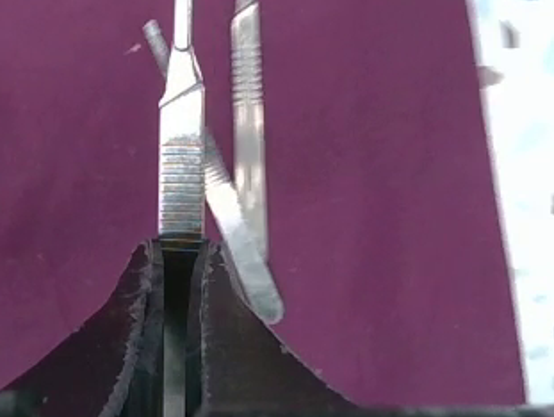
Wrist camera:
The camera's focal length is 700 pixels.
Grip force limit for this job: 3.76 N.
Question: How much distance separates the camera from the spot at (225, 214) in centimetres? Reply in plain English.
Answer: Close to 26.3 centimeters.

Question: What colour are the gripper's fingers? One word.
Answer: Black

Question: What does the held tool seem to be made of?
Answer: Shiny metal

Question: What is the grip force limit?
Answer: 3.76 N

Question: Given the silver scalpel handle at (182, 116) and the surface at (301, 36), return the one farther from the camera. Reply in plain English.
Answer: The surface at (301, 36) is deeper.

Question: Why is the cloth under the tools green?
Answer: It isn't; it's purple.

